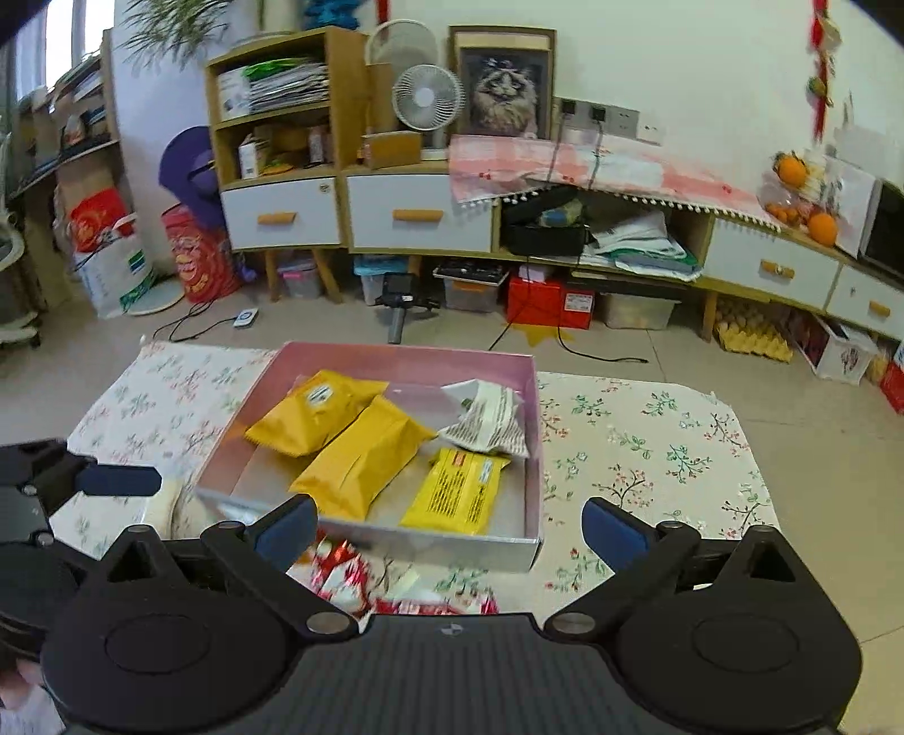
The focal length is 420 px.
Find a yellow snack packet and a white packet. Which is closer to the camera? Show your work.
Yellow snack packet: at (362, 460), depth ≈ 28.7 cm
White packet: at (491, 427), depth ≈ 32.0 cm
Comparison: 28.7 < 32.0
Closer: yellow snack packet
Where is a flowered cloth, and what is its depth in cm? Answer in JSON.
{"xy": [664, 450], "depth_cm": 34.8}
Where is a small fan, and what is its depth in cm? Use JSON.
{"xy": [428, 95], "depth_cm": 82.9}
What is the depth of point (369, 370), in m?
0.41
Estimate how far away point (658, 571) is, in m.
0.07
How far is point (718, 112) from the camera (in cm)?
80.8
